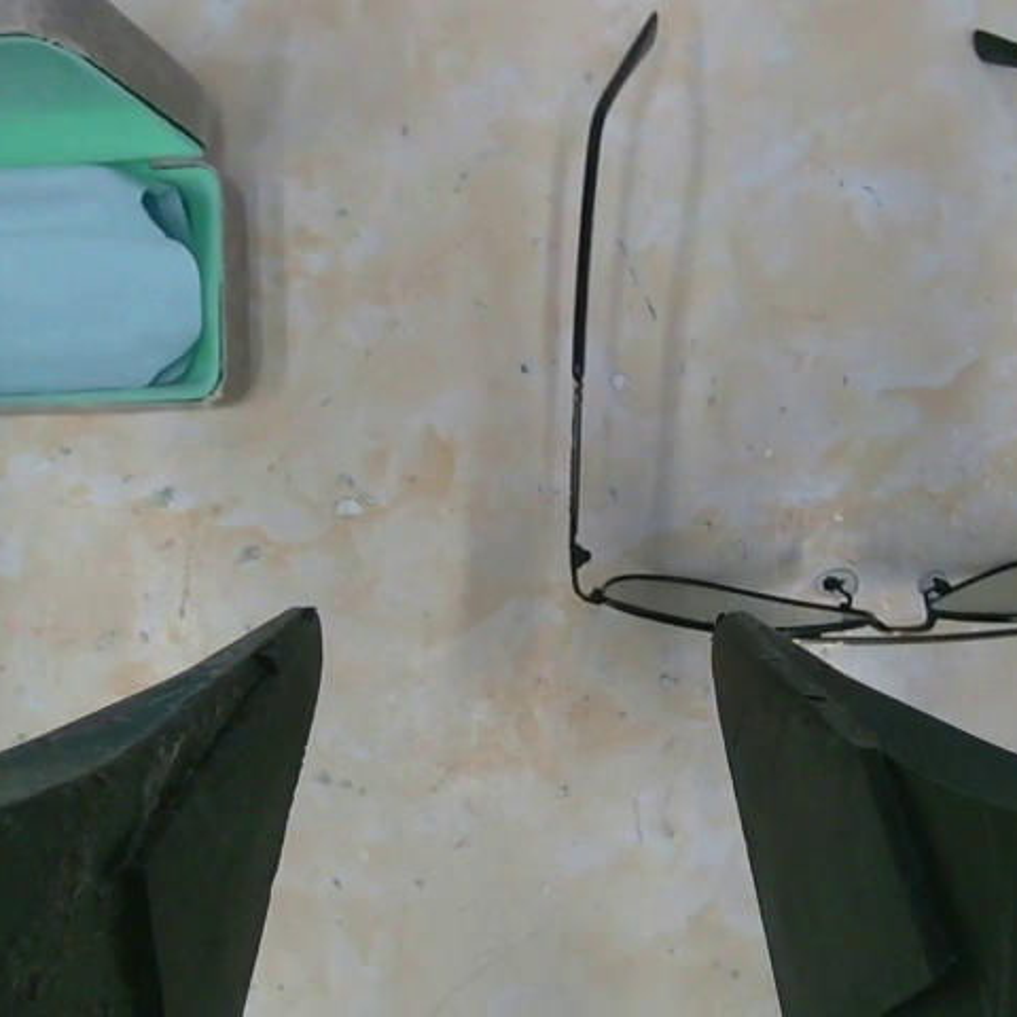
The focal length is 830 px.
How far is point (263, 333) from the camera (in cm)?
23.8
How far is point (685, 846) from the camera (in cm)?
23.0
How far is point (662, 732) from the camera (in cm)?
23.0
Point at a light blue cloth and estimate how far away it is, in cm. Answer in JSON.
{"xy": [9, 280], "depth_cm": 23.9}
